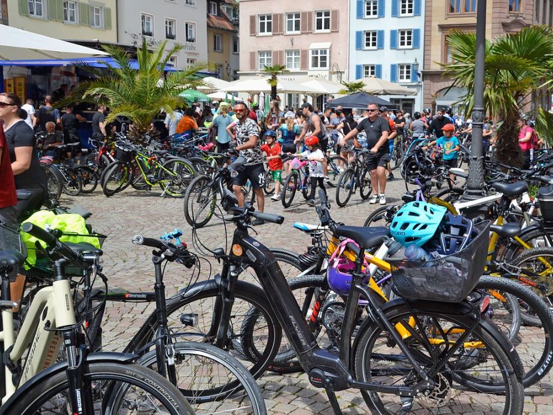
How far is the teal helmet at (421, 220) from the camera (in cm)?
394.1
